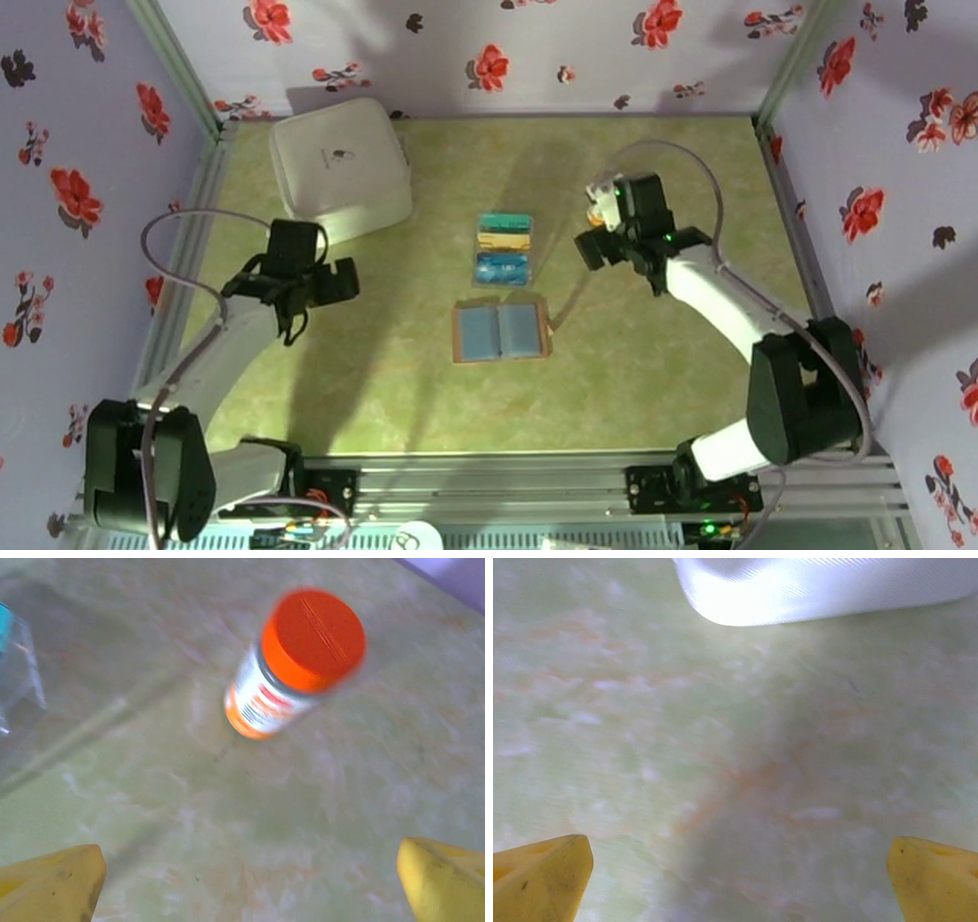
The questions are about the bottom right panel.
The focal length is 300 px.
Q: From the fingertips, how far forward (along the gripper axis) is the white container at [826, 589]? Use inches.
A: Approx. 5.1in.
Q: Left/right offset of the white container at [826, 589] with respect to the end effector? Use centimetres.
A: Right by 5.0cm.
